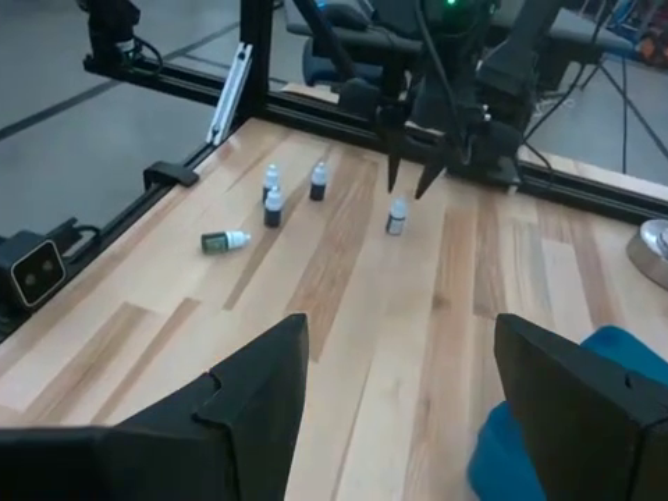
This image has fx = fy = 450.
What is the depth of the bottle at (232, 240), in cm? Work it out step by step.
True span ≈ 4.7 cm
Edges: (202, 244), (249, 239)
Apparent span = √((249 − 202)² + (244 − 239)²) = 47 px
Distance = focal length × true span ÷ apparent span = 450 × 4.7 ÷ 47 = 45.0 cm
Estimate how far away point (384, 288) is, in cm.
46.8
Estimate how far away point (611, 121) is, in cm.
365.3
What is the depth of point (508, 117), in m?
0.60
